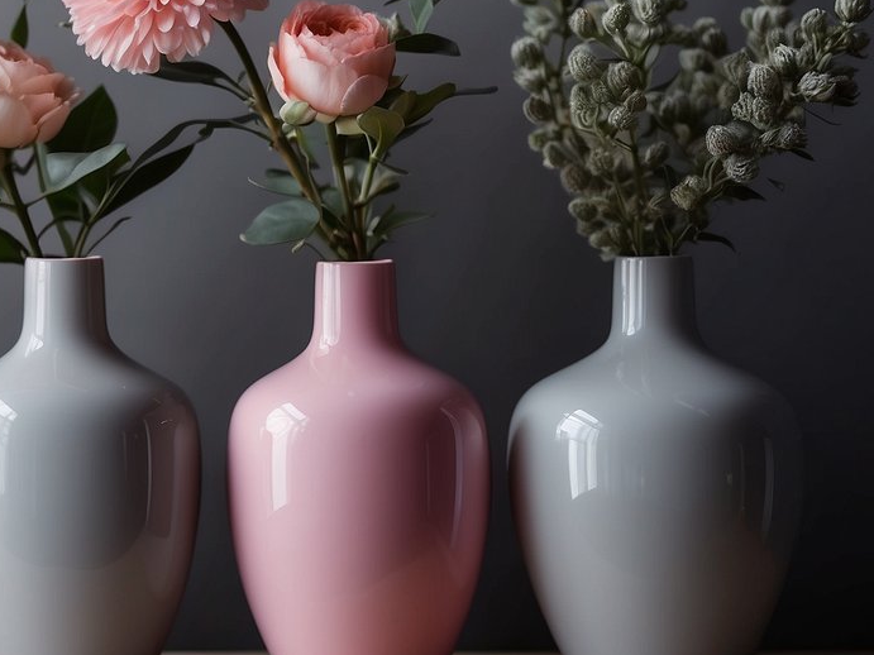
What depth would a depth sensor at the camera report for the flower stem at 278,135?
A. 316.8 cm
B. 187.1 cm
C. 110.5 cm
C
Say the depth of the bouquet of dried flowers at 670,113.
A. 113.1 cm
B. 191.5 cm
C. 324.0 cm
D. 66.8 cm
A
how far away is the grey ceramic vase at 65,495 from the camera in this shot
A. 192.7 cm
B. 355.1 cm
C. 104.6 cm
C
